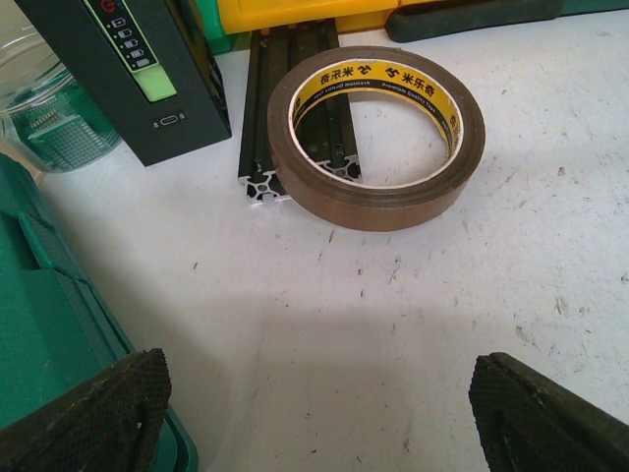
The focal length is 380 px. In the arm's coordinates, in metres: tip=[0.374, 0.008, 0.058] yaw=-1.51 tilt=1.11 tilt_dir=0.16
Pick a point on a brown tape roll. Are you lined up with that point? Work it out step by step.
Brown tape roll: pixel (355, 206)
Going straight down, the gripper lands at: (353, 422)
Error right in the image: about 0.008 m
Error up in the image: about 0.074 m
Image right, in the arm's axes = (cos(yaw), sin(yaw)) = (cos(-1.51), sin(-1.51)) = (0.061, -0.998)
Image up, in the arm's axes = (-sin(yaw), cos(yaw)) = (0.998, 0.061)
Move = error right * image right + error up * image up = 0.008 * (0.061, -0.998) + 0.074 * (0.998, 0.061) = (0.074, -0.003) m
Target = tip + move = (0.374, 0.008) + (0.074, -0.003) = (0.448, 0.005) m
Length of the move = sqrt(0.074^2 + (-0.003)^2) = 0.074 m
Lined up (within 0.02 m)? 0.074 >= 0.02, so no
